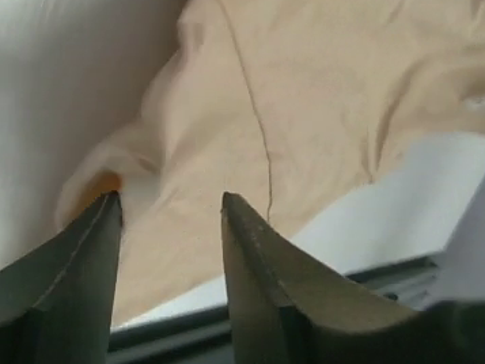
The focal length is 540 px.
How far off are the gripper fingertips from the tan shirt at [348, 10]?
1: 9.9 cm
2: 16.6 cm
2

